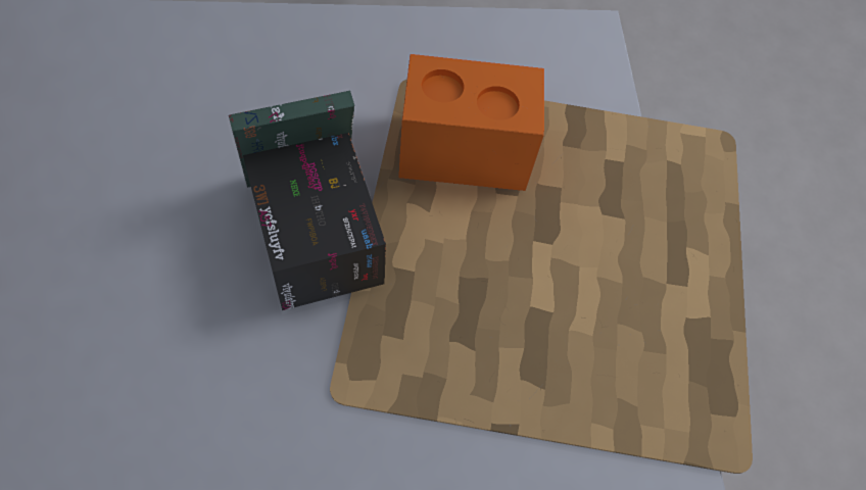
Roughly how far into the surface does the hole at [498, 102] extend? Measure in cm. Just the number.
0.6
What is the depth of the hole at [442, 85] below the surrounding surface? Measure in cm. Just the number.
0.7
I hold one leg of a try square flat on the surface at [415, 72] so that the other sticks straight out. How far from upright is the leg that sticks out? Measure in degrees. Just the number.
0
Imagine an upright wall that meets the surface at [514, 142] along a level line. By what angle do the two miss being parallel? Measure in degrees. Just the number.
0
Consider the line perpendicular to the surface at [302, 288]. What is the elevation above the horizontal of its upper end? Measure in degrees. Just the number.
0
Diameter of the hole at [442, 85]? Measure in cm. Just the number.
3.2
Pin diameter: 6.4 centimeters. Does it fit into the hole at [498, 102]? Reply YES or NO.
NO
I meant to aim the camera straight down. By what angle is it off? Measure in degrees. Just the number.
29
